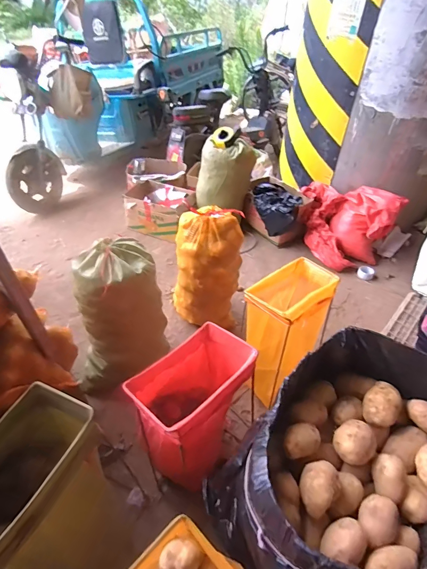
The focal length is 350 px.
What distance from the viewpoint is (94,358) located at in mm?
1462

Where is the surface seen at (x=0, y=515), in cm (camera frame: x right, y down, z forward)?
(-51.1, 55.5, 83.2)

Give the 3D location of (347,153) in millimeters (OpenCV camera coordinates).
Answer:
(897, -879, 2319)

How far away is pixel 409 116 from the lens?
2083 mm

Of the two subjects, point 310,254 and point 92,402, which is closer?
point 92,402

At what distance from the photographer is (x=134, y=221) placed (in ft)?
8.066

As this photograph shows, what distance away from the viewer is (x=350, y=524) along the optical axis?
59.4 cm

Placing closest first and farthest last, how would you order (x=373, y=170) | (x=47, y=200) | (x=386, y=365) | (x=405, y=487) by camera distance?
1. (x=405, y=487)
2. (x=386, y=365)
3. (x=373, y=170)
4. (x=47, y=200)

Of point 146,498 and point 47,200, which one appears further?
point 47,200

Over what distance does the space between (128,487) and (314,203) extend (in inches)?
80.10

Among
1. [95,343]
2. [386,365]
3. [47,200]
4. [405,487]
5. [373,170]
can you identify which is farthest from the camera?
[47,200]

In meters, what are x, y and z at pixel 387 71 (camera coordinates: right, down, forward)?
(0.992, -1.213, 1.970)

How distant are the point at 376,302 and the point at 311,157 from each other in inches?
45.16

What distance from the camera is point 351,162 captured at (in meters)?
2.348

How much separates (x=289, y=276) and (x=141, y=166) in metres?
1.790

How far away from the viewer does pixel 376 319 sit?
1888mm

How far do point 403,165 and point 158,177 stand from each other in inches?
66.00

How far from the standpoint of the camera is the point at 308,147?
250.0 centimetres

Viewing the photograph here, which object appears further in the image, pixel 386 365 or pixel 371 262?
pixel 371 262

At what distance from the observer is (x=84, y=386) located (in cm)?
147.8

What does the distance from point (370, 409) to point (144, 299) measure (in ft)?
2.920

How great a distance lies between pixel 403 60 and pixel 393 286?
1.286 metres

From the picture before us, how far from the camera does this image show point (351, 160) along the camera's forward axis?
2337mm
